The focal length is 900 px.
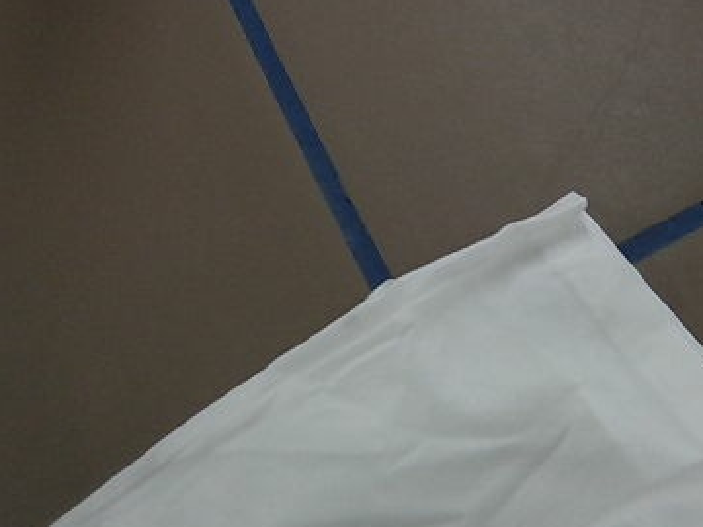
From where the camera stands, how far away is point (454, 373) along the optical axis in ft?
1.10

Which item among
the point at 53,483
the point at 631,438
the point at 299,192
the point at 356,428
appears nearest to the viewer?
the point at 631,438

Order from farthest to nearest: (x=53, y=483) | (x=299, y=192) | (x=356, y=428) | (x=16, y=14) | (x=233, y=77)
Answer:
(x=16, y=14) → (x=233, y=77) → (x=299, y=192) → (x=53, y=483) → (x=356, y=428)

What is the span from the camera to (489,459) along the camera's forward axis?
31.8cm

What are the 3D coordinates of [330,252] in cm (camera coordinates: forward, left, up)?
(37.6, 0.8, 0.5)

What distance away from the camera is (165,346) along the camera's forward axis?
1.244ft

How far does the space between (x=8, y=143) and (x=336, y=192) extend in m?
0.17

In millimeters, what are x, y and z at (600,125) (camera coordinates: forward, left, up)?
(365, -103, 57)

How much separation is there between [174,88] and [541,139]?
17.9 cm

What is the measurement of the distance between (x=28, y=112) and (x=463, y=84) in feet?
0.71

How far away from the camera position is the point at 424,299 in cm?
35.1

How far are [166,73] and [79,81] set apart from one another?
0.05 metres

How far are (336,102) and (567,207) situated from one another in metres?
0.12

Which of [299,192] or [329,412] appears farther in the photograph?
[299,192]

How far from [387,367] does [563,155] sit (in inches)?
4.47

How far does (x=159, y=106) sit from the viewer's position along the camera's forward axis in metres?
0.43

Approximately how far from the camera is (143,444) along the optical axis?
0.36 m

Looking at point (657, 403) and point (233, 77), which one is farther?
point (233, 77)

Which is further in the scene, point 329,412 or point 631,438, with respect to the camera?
point 329,412

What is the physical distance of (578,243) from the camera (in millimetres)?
343

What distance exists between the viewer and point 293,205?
1.281ft

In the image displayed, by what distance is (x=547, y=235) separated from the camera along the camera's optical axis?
348 millimetres

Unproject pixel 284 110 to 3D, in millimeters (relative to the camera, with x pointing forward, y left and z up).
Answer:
(414, 31, 70)
